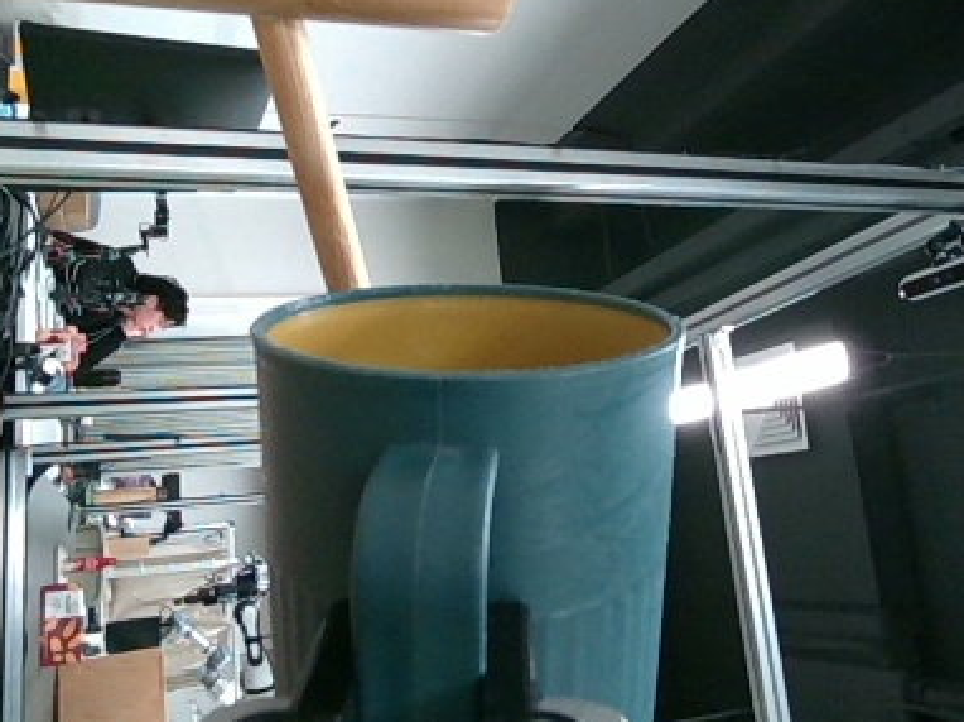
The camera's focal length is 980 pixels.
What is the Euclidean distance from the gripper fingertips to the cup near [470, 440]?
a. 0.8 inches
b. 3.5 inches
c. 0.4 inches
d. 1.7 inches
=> d.
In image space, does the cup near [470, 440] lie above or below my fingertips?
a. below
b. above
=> b.
